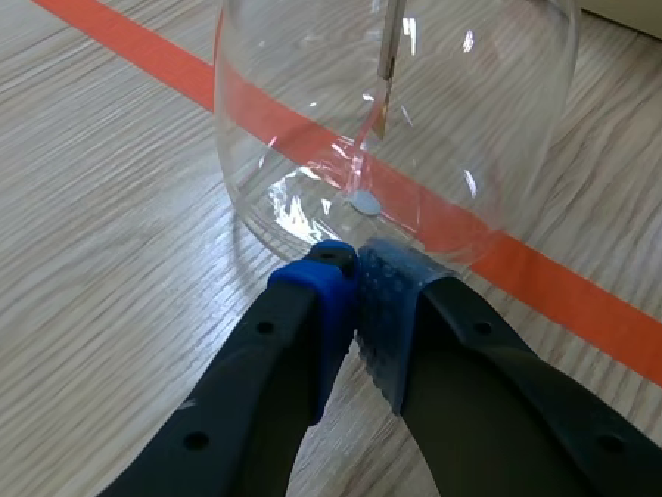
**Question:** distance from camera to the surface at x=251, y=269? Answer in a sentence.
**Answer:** The surface at x=251, y=269 sits about 17.6 cm away.

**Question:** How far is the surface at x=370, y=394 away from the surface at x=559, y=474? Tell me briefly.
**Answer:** Best guess: 7.5 cm.

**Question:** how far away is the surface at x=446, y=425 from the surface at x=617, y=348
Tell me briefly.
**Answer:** Around 7.4 cm.

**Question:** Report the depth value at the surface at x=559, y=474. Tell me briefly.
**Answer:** About 8.3 cm.

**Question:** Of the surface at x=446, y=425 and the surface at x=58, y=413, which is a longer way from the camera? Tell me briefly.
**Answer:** Farther: the surface at x=58, y=413

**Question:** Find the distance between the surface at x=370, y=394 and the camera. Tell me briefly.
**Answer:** 15.4 cm, roughly.

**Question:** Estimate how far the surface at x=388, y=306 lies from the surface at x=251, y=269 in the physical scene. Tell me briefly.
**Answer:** Around 5.5 cm.

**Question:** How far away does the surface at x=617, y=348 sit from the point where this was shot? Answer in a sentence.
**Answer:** I'd say 16.5 cm.

